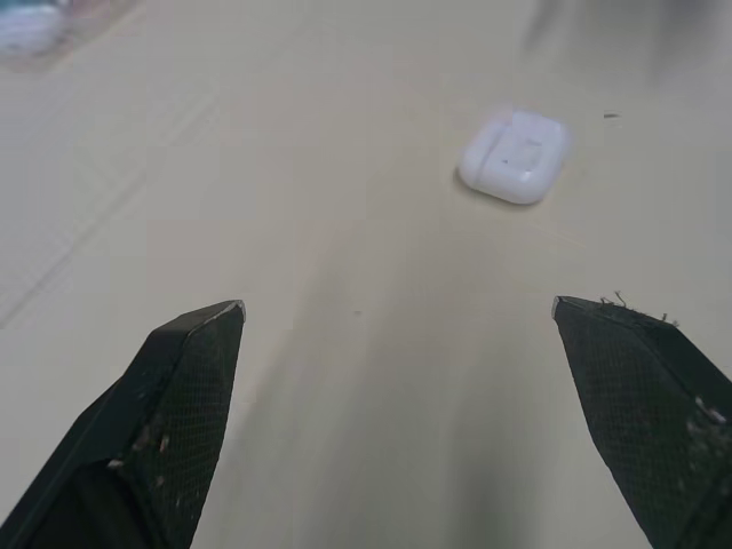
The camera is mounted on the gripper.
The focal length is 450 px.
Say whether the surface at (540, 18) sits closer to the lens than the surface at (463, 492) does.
No.
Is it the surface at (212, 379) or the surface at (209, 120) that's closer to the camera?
Pretty sure it's the surface at (212, 379).
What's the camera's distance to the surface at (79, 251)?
22.2 centimetres, roughly.
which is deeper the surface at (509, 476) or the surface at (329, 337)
The surface at (329, 337), it's more distant.
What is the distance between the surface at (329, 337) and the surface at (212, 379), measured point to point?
My estimate is 10.2 centimetres.
